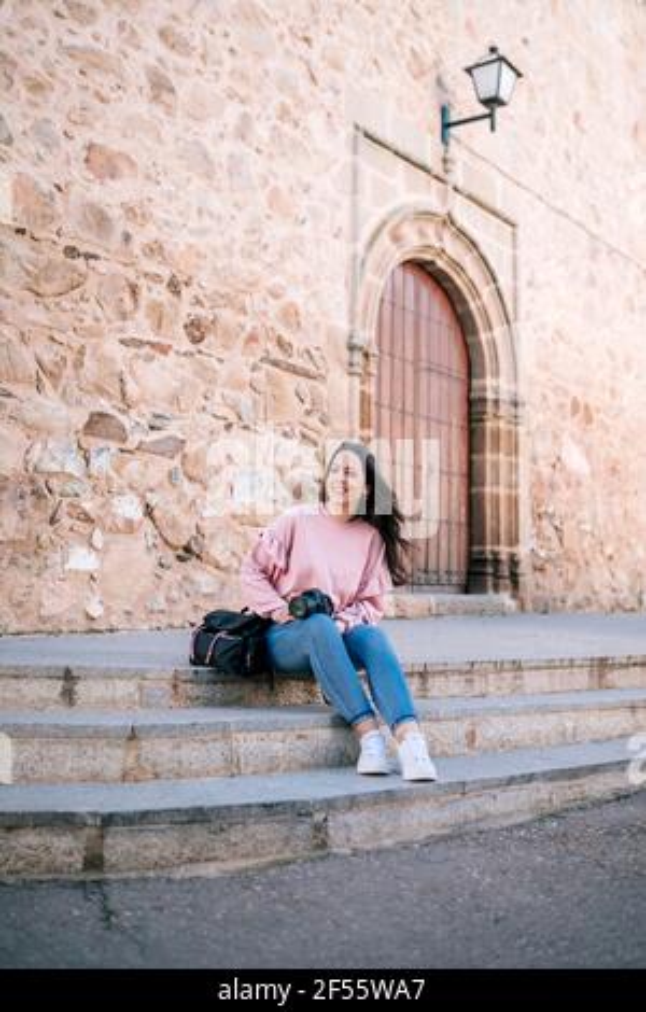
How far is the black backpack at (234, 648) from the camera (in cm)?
293.8
